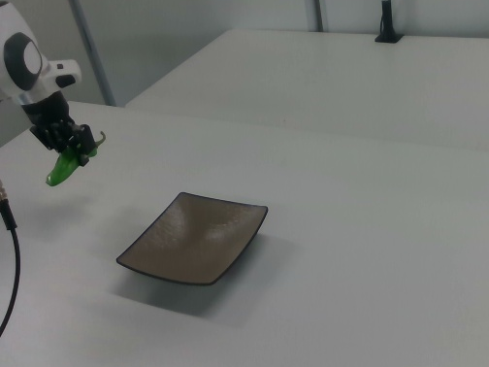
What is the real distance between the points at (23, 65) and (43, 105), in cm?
14.8
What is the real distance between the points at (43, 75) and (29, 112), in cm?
8.3
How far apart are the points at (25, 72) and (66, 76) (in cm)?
12.5
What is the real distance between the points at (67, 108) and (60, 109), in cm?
2.1
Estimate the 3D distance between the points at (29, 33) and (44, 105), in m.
0.13
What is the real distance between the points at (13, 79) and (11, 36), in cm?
8.0
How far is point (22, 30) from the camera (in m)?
1.02
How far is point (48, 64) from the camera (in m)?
1.09
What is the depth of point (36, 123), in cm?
112.2
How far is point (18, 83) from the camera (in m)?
0.96
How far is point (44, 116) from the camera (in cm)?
110.9
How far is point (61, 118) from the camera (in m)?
1.13
